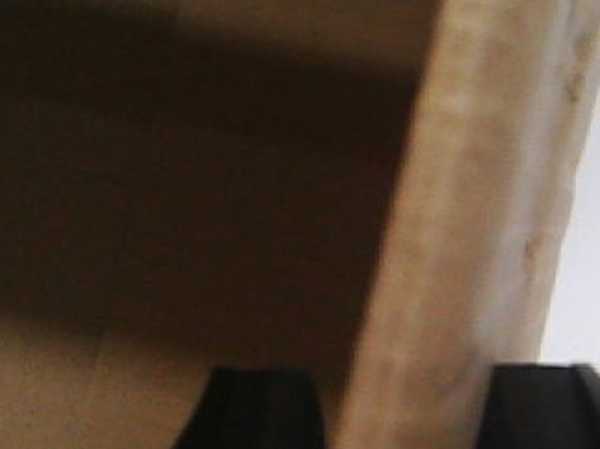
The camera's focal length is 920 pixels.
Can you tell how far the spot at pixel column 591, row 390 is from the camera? 10.0 centimeters
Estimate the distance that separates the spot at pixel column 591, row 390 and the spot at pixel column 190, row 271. 24.3 centimeters
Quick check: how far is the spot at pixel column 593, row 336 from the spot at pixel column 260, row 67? 15.9 centimeters
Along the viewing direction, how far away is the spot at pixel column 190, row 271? 33.2 centimeters
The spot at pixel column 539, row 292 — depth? 30.8 centimeters
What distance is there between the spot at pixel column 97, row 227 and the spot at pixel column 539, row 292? 16.0 centimeters
